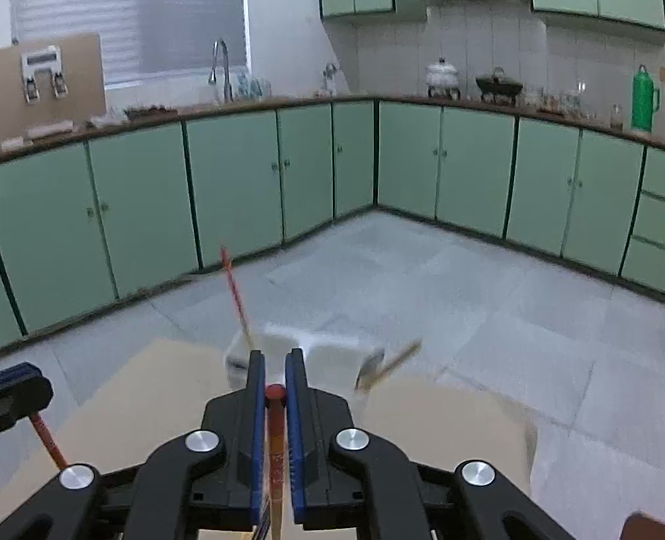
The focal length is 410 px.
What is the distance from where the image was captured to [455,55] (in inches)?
96.02

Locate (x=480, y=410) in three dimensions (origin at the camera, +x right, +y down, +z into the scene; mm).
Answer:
(191, 176, 470)

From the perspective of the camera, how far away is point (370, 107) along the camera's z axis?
2398 mm

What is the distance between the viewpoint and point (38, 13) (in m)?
1.225

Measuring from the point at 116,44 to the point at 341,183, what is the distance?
1.498 meters

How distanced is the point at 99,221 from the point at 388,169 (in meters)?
1.794

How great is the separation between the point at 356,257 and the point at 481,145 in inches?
36.95

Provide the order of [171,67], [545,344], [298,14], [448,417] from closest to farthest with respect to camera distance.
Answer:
[448,417] → [545,344] → [171,67] → [298,14]

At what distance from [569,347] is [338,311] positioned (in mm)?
950

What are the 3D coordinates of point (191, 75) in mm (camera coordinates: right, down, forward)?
(-757, -1090, 1978)

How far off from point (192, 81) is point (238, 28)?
0.475m

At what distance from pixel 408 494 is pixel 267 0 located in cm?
277.0

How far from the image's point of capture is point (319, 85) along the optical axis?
2725mm

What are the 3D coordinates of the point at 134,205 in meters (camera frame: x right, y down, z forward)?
(-0.778, -0.255, 1.460)

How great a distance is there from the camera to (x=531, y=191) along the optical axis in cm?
196.7

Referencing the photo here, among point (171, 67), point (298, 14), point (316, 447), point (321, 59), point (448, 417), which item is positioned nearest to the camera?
point (316, 447)

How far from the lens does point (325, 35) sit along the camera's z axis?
2619 mm

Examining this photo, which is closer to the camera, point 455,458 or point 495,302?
point 455,458

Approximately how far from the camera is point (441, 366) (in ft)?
4.317

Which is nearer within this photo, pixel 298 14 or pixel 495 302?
pixel 495 302

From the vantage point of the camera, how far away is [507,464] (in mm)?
391

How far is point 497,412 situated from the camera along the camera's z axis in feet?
1.523

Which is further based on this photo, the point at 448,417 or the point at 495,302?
the point at 495,302
